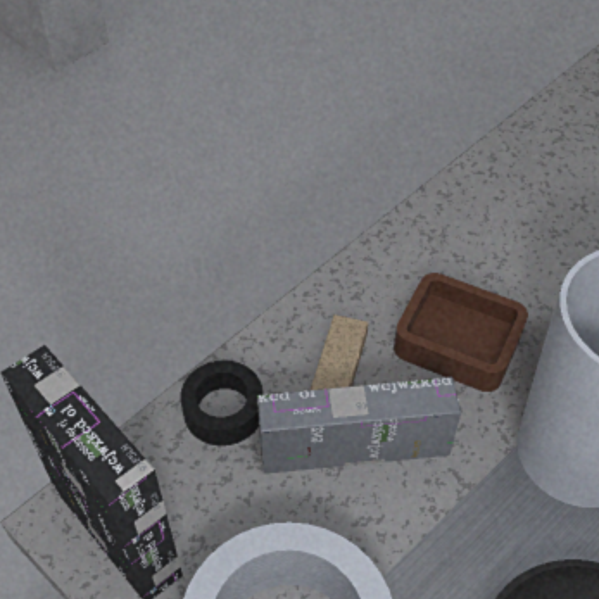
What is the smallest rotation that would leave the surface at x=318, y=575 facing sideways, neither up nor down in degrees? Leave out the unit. 0
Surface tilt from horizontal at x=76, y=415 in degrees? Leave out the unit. 0
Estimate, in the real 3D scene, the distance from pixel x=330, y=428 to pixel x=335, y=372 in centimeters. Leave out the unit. 7
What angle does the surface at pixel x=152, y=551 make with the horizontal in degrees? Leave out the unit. 90
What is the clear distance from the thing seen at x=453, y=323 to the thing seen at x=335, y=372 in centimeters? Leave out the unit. 2
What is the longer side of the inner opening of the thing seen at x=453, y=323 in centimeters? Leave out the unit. 6
